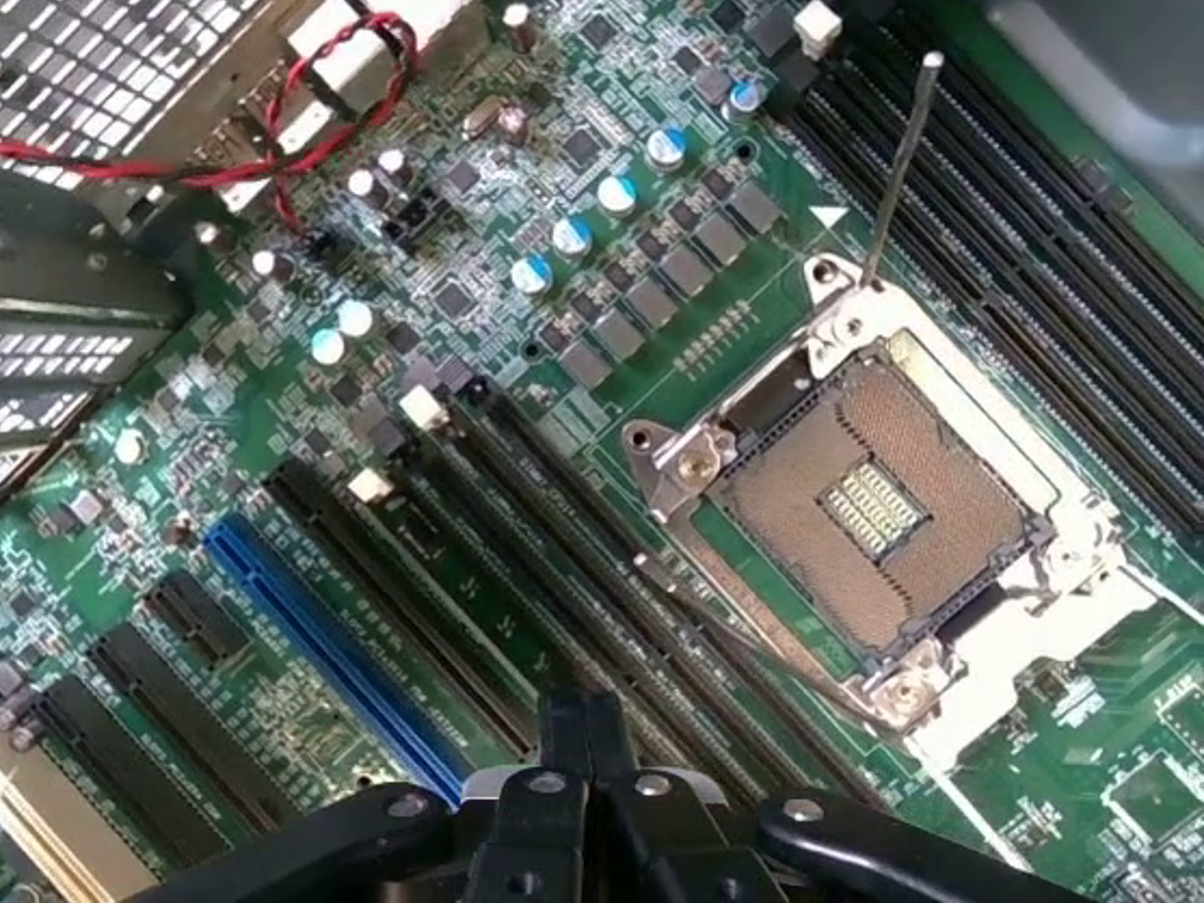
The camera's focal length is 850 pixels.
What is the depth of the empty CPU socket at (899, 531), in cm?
19.4
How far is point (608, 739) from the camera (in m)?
0.12
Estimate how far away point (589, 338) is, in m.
0.20
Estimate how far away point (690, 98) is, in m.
0.20
